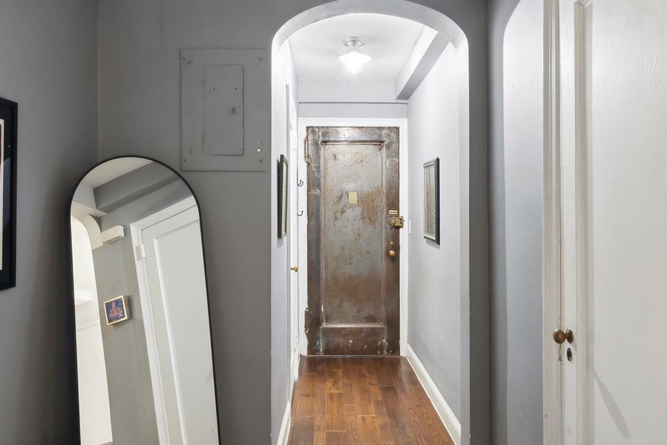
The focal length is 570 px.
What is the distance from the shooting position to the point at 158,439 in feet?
7.37

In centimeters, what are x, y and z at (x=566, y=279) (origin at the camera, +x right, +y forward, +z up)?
(72, 177, -18)

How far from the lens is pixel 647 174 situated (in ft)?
4.38

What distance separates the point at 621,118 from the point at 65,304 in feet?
6.66

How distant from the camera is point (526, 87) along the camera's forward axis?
80.4 inches

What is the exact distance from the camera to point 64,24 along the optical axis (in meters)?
2.23

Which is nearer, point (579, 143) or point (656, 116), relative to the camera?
point (656, 116)

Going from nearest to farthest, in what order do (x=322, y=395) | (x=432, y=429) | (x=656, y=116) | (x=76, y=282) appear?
1. (x=656, y=116)
2. (x=76, y=282)
3. (x=432, y=429)
4. (x=322, y=395)

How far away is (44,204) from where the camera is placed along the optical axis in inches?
82.0

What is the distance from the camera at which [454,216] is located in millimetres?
3422

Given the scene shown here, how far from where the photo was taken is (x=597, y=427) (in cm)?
160

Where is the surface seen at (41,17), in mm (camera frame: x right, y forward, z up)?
(-1044, 2037, 735)

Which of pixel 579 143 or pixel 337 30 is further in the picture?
pixel 337 30

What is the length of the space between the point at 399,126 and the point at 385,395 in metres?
2.45

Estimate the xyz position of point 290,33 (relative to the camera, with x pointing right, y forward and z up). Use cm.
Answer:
(-21, 278, 92)

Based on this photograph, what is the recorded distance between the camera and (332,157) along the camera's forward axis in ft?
17.4

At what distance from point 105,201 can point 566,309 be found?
1744mm

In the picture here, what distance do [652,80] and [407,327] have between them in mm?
4141

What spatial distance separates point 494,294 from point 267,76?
1.41 metres

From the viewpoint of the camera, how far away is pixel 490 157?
255 cm

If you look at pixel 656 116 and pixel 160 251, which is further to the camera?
pixel 160 251

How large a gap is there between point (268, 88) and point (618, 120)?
1.58 metres

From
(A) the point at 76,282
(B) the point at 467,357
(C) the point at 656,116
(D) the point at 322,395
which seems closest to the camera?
(C) the point at 656,116
